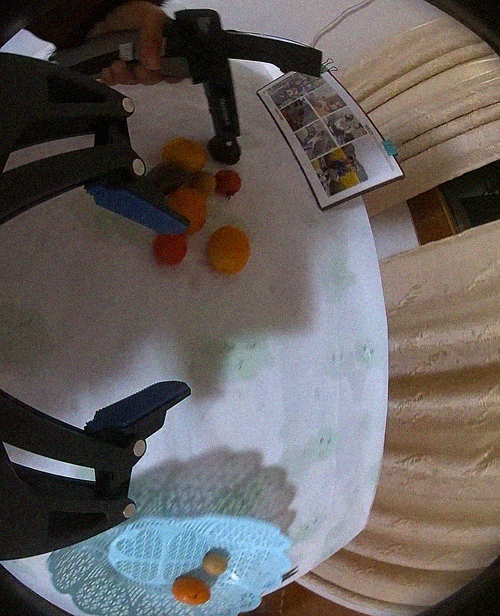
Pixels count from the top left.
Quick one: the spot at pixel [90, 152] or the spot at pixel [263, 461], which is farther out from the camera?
The spot at pixel [263, 461]
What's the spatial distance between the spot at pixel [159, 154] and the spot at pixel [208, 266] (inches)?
5.2 inches
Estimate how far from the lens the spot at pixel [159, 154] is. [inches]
7.6 inches
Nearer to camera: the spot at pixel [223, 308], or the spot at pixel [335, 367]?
The spot at pixel [223, 308]
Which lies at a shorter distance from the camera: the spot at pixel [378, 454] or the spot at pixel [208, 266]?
The spot at pixel [208, 266]
